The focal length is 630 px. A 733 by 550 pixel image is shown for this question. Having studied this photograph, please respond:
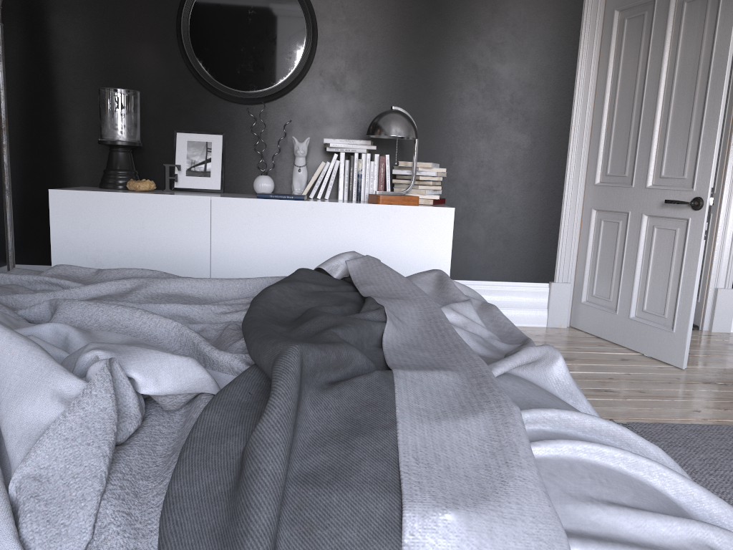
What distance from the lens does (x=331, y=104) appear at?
4.36 metres

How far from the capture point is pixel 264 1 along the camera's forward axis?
4.17 meters

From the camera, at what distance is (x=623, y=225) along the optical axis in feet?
14.0

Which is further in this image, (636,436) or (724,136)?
(724,136)

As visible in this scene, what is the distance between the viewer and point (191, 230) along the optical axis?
3.79 metres

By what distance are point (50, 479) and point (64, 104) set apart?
13.2ft

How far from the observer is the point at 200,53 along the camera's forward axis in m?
4.19

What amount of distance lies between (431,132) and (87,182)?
2.38 m

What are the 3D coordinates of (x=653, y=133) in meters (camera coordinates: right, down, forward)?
(1.80, -0.97, 3.99)

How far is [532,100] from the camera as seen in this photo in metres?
4.46

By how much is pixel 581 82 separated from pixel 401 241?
1807mm

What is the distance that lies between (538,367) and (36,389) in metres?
1.06

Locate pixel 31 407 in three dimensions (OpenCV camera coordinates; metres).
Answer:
(-0.47, 0.17, 0.89)

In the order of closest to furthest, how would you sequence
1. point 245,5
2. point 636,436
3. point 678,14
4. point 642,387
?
point 636,436 → point 642,387 → point 678,14 → point 245,5

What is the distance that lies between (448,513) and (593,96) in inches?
171

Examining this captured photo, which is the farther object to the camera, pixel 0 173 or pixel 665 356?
pixel 0 173

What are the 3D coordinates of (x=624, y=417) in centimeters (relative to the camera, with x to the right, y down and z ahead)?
(122, 61, 299)

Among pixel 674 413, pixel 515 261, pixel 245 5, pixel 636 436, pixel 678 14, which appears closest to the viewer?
pixel 636 436

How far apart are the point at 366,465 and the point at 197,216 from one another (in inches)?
124

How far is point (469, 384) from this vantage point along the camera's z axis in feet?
3.81

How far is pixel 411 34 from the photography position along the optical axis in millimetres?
4310

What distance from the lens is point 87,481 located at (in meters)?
0.82
